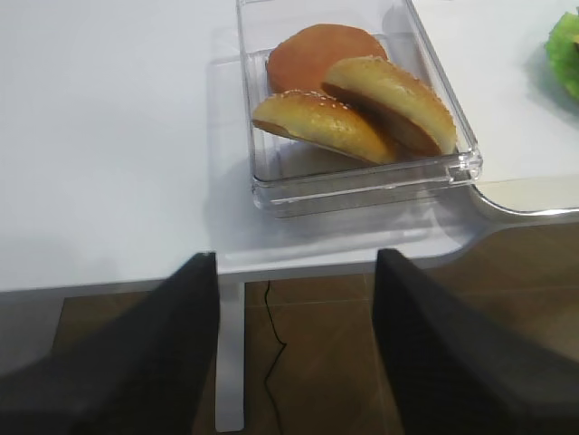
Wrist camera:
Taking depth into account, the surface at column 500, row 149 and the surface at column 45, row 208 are 33.5 cm apart.
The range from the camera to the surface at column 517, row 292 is 108.2 cm.
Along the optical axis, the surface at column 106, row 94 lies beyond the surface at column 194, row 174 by 5.9 cm.
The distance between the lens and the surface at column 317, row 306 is 108.5 cm.
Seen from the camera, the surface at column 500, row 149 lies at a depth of 32.2 cm.
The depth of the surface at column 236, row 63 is 40.4 cm.
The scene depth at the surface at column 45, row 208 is 33.0 cm.
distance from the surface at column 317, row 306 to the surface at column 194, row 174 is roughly 81.3 cm
